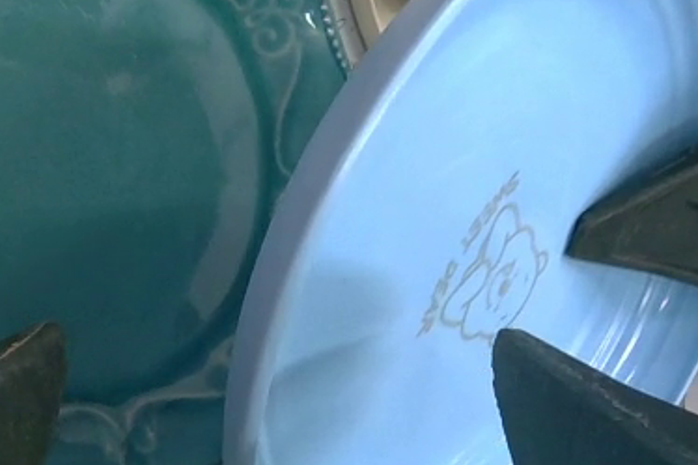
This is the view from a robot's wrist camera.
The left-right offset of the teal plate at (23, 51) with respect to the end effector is 0.068 m left.
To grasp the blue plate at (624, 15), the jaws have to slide right.
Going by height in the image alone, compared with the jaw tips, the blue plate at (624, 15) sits higher.
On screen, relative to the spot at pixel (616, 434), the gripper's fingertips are higher.
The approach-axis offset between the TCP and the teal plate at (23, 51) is 0.082 m.
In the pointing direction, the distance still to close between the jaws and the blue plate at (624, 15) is 0.068 m.
